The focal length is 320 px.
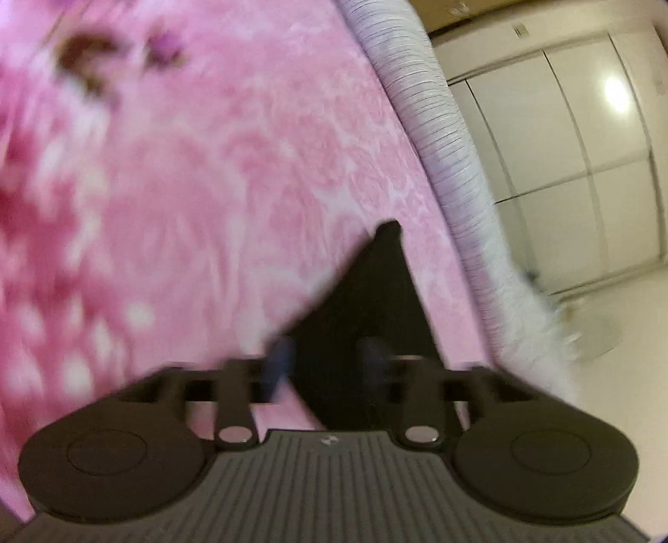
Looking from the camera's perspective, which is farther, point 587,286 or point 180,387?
point 587,286

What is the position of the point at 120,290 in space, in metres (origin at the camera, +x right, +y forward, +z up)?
(-0.094, 0.117, -0.009)

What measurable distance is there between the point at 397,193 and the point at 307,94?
23.8 cm

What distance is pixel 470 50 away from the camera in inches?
61.35

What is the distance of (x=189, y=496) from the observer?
40 millimetres

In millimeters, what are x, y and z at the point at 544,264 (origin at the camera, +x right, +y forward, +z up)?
(1621, 2053, 47)

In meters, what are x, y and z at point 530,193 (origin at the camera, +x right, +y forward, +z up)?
(1.394, 1.883, 0.545)

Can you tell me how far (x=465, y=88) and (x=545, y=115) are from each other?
0.585m

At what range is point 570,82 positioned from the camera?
1356 millimetres

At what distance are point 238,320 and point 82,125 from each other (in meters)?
0.139

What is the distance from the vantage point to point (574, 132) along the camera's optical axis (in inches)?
60.09

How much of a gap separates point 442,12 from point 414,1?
0.195 metres

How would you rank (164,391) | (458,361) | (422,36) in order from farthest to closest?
(422,36), (458,361), (164,391)

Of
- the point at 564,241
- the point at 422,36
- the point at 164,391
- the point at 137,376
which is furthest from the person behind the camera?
the point at 564,241

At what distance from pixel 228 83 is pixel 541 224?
2.363 metres

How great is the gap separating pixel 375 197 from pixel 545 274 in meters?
2.303

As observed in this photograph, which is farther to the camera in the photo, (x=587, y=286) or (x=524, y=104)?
(x=587, y=286)

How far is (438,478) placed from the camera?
0.154 feet

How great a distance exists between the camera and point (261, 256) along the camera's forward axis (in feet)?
0.674

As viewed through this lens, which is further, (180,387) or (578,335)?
(578,335)

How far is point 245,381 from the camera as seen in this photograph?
8.4 centimetres

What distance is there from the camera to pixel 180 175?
16.0 centimetres

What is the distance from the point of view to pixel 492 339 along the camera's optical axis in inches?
32.92
